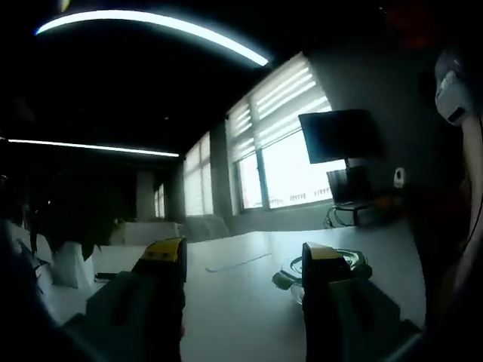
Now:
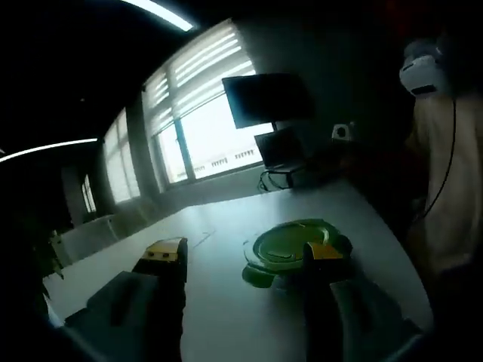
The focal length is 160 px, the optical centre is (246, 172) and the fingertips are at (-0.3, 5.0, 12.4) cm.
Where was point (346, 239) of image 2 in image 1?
[369, 268]
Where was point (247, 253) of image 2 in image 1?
[284, 266]
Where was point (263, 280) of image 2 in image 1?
[287, 285]
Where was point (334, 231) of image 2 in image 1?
[362, 260]
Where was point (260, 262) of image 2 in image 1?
[293, 272]
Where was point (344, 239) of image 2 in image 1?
[367, 267]
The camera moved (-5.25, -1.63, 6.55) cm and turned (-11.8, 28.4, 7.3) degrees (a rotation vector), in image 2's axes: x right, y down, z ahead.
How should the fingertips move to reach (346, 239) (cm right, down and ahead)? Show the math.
Same point in image 1: (369, 268)
Lens distortion: too large to triangulate
Depth by eye: about 19.8 cm
Right of the camera: about 15.6 cm
Down from the camera: about 10.5 cm
From the fingertips = (right, down, depth) - fingertips = (15.6, 10.5, 19.8) - (-0.3, 5.0, 12.4) = (15.9, 5.5, 7.4) cm
Would closing now pinch that exact spot? no
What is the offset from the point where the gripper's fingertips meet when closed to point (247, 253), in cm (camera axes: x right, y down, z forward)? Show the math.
Same point in image 1: (284, 266)
Lens distortion: too large to triangulate
Depth by eye: about 24.5 cm
Right of the camera: about 0.3 cm
Down from the camera: about 13.6 cm
From the fingertips = (right, down, depth) - fingertips = (0.3, 13.6, 24.5) - (-0.3, 5.0, 12.4) = (0.6, 8.6, 12.1) cm
Would closing now pinch that exact spot? no
